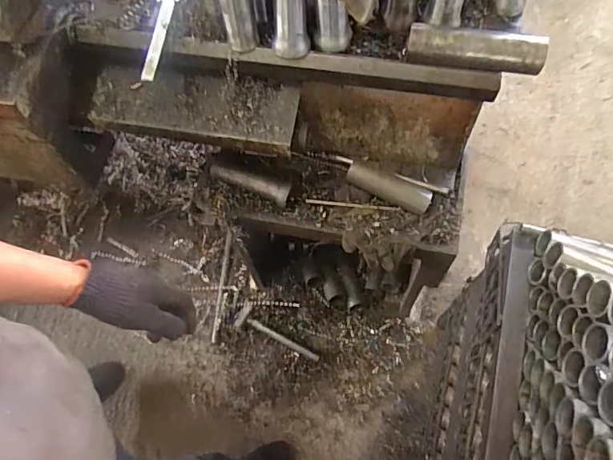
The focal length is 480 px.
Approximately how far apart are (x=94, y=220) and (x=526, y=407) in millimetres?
1373

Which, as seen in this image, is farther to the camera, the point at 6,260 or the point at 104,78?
the point at 104,78

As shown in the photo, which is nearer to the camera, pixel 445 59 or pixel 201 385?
pixel 445 59

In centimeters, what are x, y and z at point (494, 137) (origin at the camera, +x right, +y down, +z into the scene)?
(64.7, -31.9, 164.5)

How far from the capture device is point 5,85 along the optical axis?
683 millimetres

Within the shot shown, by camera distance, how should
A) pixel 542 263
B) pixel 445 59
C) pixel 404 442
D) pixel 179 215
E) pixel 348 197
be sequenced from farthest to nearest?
1. pixel 179 215
2. pixel 404 442
3. pixel 348 197
4. pixel 542 263
5. pixel 445 59

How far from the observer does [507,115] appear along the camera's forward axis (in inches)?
66.27

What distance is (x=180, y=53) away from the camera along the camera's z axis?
73.1cm

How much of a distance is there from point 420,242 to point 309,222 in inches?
8.60

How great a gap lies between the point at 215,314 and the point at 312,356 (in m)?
0.31

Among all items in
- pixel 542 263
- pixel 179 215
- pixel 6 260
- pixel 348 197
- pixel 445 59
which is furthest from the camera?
pixel 179 215

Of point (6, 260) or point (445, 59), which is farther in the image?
point (445, 59)

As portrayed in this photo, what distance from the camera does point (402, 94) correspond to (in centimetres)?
78.1

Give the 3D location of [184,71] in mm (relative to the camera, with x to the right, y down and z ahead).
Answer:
(-200, -260, 783)

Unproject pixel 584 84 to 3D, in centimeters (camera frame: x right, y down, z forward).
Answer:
(99.8, -52.2, 171.0)

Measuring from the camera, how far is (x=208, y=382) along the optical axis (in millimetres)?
1352

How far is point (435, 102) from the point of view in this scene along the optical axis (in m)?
0.78

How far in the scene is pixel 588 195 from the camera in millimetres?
1504

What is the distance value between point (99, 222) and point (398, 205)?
42.02 inches

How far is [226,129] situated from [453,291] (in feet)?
3.11

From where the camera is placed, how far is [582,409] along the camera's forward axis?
507 mm

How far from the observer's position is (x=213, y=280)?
1490mm

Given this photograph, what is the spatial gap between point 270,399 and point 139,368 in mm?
396
